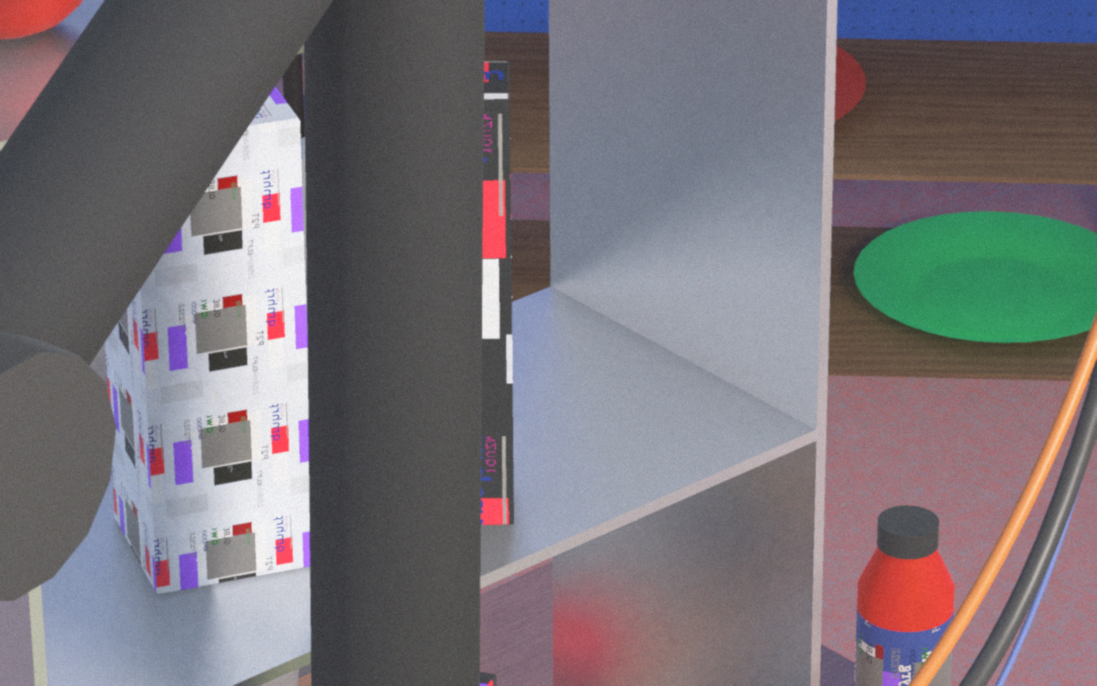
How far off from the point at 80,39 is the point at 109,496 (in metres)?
0.46

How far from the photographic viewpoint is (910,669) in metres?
2.30

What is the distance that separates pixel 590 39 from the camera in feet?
6.85

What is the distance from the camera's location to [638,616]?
2201 mm

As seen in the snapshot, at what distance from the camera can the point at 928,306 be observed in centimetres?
425.7

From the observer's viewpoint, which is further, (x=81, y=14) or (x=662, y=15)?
(x=662, y=15)

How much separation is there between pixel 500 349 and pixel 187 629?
0.17 meters

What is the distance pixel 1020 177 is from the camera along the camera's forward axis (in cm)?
406.1

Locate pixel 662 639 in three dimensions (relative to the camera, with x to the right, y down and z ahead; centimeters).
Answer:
(5.3, 13.8, 219.2)

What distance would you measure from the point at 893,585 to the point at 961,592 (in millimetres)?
1566

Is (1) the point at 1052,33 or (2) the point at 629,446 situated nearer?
(2) the point at 629,446

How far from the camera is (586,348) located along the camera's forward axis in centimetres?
211.8

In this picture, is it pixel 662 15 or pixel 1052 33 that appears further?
pixel 1052 33

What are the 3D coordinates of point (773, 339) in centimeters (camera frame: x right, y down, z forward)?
(9.8, -0.2, 205.5)

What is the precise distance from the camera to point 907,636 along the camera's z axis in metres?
2.29

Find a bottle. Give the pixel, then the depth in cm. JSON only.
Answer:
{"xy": [902, 601], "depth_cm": 228.2}

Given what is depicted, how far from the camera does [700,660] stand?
2.17 m

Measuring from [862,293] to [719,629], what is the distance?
2100mm
